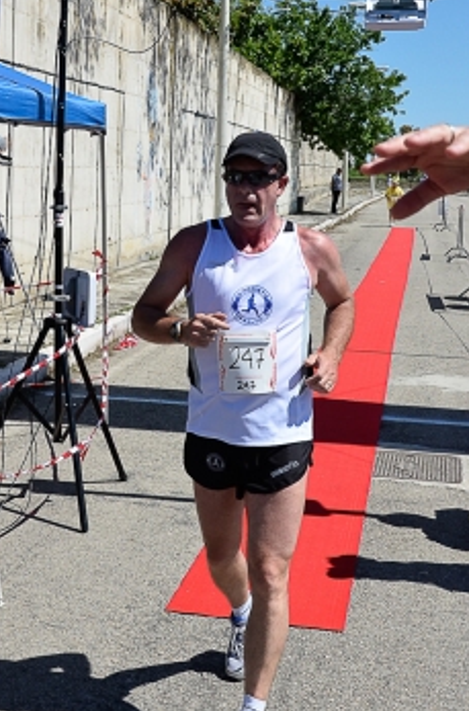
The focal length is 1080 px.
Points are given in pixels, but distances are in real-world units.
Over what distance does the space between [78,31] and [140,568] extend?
10919 millimetres

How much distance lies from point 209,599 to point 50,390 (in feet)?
13.8

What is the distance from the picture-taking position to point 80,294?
641cm

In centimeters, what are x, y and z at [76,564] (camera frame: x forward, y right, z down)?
(538, -78, 103)

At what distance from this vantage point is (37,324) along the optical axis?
38.4ft

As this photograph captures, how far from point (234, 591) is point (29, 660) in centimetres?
98

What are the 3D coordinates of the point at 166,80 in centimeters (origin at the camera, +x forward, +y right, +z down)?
(1929, -122, -495)

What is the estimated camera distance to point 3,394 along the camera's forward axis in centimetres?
839

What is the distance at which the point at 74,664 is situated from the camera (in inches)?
170

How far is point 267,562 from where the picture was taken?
3489 millimetres

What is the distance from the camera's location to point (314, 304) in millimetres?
15531

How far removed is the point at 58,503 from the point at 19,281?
6262mm

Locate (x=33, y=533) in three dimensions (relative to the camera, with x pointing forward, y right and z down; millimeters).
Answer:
(5808, -1072, 946)

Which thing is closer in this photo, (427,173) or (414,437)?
(427,173)

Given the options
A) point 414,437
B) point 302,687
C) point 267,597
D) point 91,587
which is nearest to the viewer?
point 267,597

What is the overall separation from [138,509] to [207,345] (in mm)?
3003

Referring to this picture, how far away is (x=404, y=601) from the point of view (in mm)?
5098

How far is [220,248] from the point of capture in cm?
359

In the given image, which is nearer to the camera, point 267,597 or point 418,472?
point 267,597

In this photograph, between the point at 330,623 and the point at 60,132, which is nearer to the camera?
the point at 330,623

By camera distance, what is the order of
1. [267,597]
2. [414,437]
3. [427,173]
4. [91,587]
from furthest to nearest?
[414,437] > [91,587] > [267,597] > [427,173]

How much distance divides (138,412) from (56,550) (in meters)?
3.11

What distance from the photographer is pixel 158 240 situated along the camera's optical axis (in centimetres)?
2006
